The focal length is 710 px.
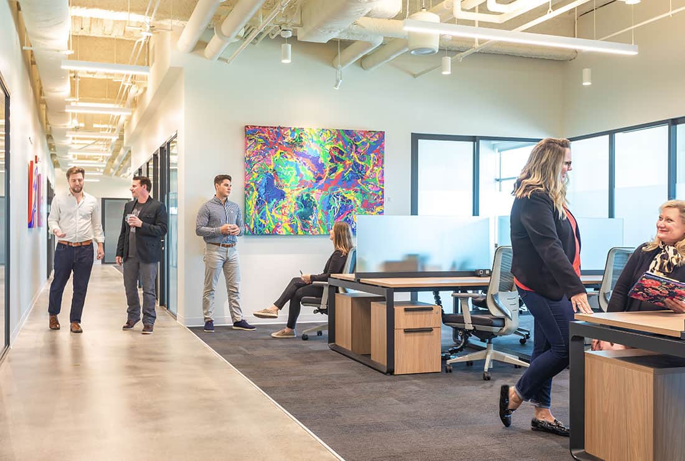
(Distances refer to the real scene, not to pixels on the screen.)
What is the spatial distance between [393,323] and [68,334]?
3.32 meters

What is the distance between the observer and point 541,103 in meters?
8.88

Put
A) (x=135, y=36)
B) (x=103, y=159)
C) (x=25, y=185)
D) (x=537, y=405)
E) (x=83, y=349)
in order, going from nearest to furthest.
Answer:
(x=537, y=405) < (x=83, y=349) < (x=25, y=185) < (x=135, y=36) < (x=103, y=159)

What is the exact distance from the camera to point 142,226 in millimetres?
6602

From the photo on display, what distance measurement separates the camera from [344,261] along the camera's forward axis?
20.8 ft

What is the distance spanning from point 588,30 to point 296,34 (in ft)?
11.4

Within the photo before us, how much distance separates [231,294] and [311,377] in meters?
2.57

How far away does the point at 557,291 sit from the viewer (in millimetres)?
3232

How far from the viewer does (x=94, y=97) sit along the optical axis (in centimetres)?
1345

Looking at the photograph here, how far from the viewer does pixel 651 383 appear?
8.58ft

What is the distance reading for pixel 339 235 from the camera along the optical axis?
6.45 m

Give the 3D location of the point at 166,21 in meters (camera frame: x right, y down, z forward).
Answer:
(-1.81, -2.15, 7.28)

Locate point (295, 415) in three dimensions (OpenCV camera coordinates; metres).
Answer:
(-0.25, 0.99, 3.78)

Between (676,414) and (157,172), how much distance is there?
8.28m

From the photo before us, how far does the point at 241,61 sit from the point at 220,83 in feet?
1.11

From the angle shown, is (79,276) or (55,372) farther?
(79,276)

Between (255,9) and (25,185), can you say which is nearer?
(255,9)

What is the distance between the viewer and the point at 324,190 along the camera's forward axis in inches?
309

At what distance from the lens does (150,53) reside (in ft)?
31.2

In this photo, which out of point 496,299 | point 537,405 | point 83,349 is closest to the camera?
point 537,405

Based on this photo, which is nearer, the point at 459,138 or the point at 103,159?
the point at 459,138

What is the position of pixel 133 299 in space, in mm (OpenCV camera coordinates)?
(-2021, 672, 6840)

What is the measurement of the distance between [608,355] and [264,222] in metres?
5.14
